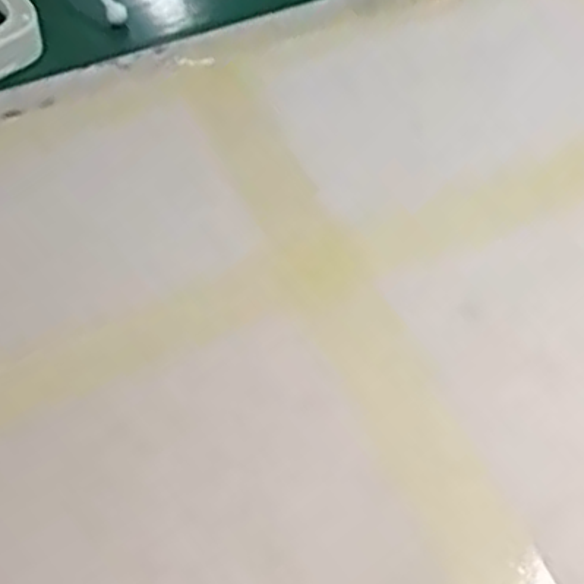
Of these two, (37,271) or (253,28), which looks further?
(253,28)

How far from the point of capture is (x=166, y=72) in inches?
26.13

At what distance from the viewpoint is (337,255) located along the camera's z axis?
1.880ft

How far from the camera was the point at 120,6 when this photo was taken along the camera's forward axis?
2.469 feet

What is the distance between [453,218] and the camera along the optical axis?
1.994 ft

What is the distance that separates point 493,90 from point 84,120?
10.74 inches

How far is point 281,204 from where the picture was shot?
0.584 metres

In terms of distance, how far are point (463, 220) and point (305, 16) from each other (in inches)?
8.58

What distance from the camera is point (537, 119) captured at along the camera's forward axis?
2.228 ft

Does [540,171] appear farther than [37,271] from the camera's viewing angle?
Yes

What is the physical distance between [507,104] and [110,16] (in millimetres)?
288

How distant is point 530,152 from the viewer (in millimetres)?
657

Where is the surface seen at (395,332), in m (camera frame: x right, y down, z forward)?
(0.057, 0.023, 0.546)

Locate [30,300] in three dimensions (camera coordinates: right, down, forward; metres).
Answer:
(-0.143, 0.005, 0.558)

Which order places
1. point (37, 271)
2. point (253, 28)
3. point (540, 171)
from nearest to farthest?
point (37, 271), point (540, 171), point (253, 28)

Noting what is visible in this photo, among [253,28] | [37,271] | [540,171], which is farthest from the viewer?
[253,28]

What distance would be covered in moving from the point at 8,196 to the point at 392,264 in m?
0.222

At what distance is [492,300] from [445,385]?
0.066 metres

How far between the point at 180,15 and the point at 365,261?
0.314m

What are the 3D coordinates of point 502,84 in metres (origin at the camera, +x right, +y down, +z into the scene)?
(0.145, -0.141, 0.691)

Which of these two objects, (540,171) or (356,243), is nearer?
(356,243)

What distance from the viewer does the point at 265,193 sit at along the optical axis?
0.586m

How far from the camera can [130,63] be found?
691 millimetres
